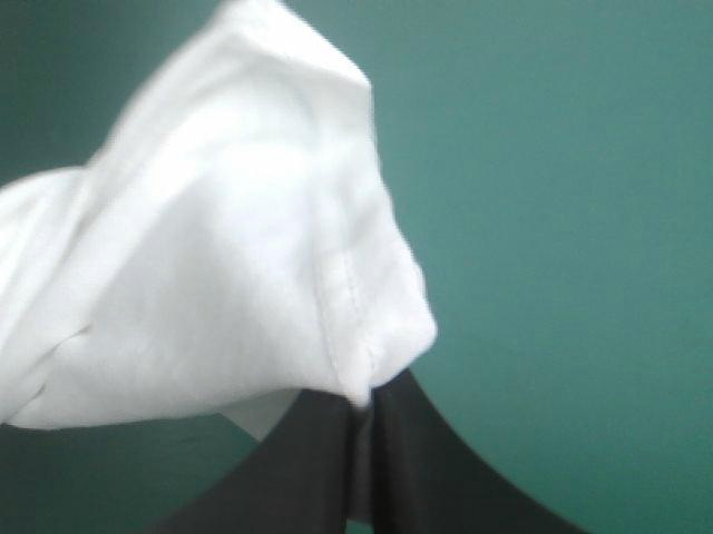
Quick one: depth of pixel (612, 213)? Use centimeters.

23.1

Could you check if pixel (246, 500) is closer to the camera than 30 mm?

No

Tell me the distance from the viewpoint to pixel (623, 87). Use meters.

0.225

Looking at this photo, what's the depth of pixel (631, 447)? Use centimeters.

24.2

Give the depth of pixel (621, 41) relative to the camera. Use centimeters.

22.3

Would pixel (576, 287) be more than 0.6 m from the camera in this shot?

No

